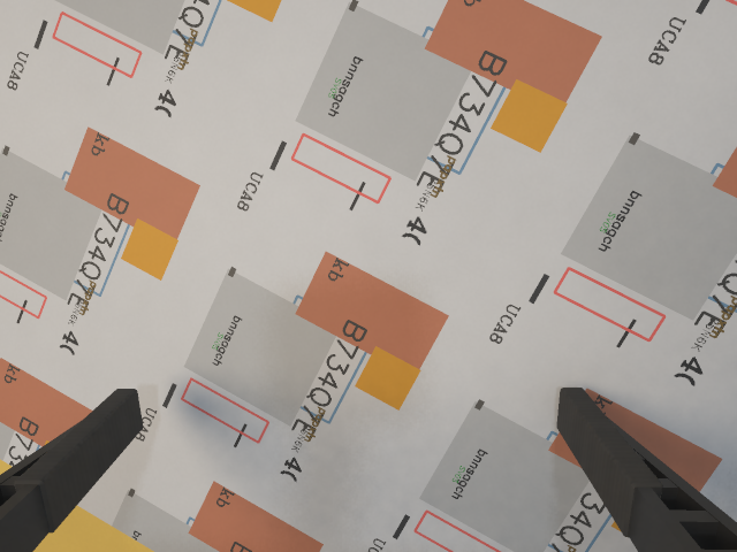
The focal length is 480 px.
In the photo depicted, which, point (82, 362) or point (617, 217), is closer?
point (617, 217)

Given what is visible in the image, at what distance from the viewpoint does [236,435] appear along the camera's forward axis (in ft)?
0.439

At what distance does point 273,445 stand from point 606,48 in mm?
130

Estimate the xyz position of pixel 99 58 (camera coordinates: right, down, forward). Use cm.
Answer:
(-7.2, -5.8, 12.7)

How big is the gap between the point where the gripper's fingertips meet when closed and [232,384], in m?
0.035

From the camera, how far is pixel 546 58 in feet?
0.366

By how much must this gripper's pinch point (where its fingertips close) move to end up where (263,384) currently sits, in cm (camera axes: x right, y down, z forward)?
(-2.3, -0.4, 1.1)

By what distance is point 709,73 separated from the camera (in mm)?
107

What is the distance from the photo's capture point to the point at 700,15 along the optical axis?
106 mm

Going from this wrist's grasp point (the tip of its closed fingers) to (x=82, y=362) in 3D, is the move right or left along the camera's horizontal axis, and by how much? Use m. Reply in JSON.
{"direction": "left", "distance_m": 0.078}

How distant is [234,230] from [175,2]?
0.060m

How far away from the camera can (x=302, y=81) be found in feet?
0.395

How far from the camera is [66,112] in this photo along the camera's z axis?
0.130m

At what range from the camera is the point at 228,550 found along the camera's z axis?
138 millimetres

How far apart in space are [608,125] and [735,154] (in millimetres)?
28

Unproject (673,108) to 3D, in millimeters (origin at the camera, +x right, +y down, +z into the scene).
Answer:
(70, -38, 109)

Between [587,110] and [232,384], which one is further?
[232,384]

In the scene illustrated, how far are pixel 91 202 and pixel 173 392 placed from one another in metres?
0.058

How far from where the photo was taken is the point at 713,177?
0.358 ft

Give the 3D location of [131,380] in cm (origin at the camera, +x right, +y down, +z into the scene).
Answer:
(-6.8, 3.0, 13.7)

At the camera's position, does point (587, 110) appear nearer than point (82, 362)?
Yes

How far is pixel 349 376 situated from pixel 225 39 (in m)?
0.093

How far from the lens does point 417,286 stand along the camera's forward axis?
122 millimetres
